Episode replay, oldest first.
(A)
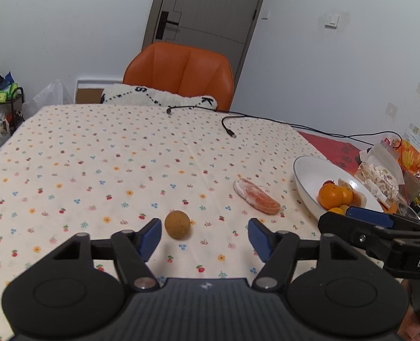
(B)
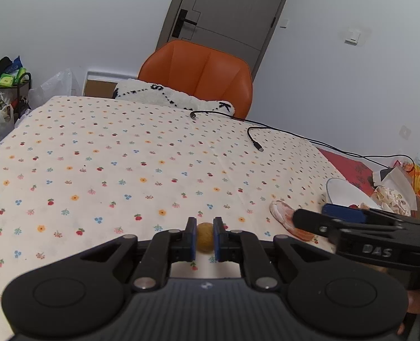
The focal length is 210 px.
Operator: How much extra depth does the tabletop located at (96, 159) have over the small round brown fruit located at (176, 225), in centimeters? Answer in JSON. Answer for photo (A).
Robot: {"estimate_cm": 7.0}
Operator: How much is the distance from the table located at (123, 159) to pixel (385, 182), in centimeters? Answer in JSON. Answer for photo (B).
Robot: {"estimate_cm": 58.5}
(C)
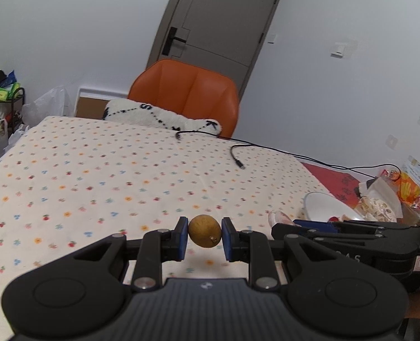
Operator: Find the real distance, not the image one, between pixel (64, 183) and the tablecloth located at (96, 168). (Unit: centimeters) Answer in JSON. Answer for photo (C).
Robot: {"estimate_cm": 5.8}
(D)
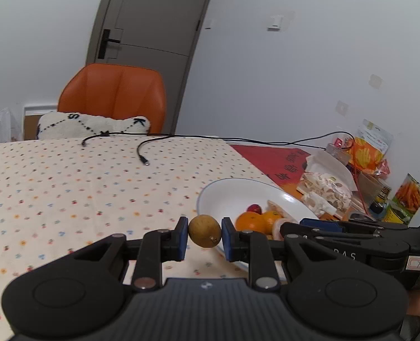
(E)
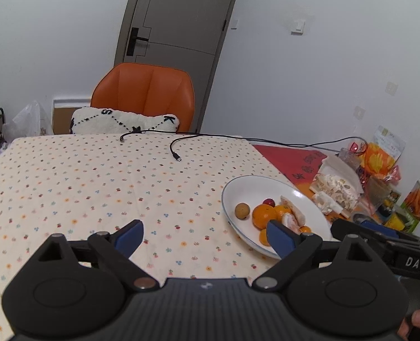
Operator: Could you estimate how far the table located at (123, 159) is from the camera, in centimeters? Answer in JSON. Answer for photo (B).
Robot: {"estimate_cm": 24.1}
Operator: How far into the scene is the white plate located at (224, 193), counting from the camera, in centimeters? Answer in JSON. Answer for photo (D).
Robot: {"estimate_cm": 32.4}
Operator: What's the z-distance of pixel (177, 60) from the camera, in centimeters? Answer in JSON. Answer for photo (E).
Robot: {"estimate_cm": 153.6}
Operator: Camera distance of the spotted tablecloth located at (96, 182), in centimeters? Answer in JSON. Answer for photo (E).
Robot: {"estimate_cm": 32.7}
